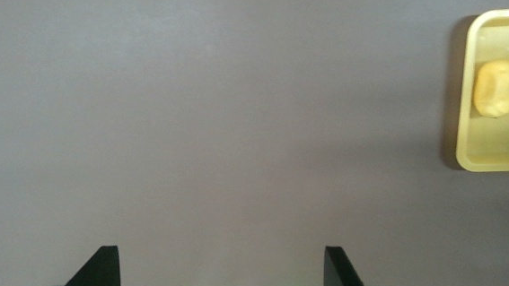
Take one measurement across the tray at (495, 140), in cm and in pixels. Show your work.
Actual span ≈ 25.9 cm
Edge pixels: (492, 11), (492, 170)
Span in the image = 170 - 11 = 159 px
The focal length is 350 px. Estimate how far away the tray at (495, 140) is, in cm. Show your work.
Distance from the camera = focal length × actual span / span in the image = 350 × 25.9 / 159 = 57.0 cm
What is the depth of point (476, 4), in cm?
54.7
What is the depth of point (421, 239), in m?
0.643
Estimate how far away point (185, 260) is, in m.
0.697
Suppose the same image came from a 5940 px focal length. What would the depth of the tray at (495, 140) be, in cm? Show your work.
Distance from the camera = focal length × actual span / span in the image = 5940 × 25.9 / 159 = 967.6 cm
